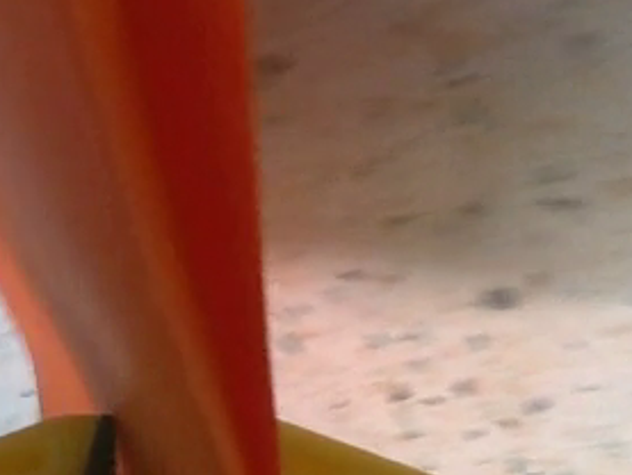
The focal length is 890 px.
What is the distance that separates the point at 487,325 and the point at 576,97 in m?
0.032

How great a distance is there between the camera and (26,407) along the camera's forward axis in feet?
0.539

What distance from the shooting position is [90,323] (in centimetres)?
10.1

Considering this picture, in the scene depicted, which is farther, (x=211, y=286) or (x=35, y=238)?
(x=35, y=238)

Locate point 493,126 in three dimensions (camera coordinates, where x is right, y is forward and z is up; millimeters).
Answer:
(17, 93, 11)

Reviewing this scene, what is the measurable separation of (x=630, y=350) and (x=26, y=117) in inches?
2.83

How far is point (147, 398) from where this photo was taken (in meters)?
0.090

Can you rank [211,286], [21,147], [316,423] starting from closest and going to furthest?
[211,286]
[21,147]
[316,423]

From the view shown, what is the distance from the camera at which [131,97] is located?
88 millimetres

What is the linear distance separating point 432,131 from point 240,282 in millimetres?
27

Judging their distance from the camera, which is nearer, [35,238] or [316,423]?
[35,238]

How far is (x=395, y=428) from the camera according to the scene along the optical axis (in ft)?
0.418

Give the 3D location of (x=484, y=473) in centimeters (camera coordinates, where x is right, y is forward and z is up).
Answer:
(2.1, 12.6, -3.0)

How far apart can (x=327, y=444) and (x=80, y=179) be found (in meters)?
0.039

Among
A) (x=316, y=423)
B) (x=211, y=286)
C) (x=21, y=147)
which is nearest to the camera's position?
(x=211, y=286)

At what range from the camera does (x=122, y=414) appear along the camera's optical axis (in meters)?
0.094

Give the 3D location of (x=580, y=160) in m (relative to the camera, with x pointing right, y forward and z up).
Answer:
(0.025, 0.092, 0.008)

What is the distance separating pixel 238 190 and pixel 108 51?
21mm

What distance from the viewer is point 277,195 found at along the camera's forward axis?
0.109m

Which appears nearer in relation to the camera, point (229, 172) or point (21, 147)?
point (229, 172)

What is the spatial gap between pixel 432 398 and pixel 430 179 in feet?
0.112

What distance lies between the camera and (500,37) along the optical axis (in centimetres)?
8.7

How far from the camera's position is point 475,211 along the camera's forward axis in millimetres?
100
